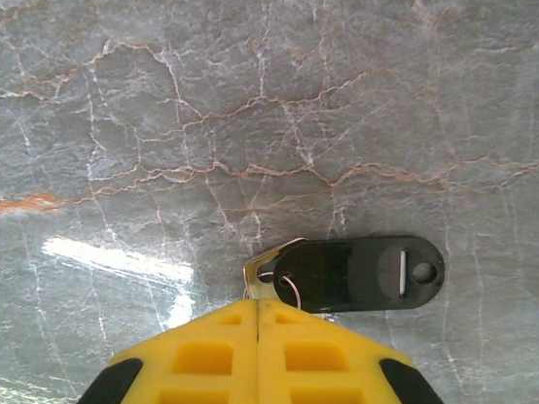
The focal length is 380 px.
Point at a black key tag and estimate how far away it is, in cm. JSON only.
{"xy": [388, 272], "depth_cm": 10.8}
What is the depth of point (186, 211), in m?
0.111
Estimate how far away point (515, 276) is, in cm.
10.8
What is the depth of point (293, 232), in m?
0.110
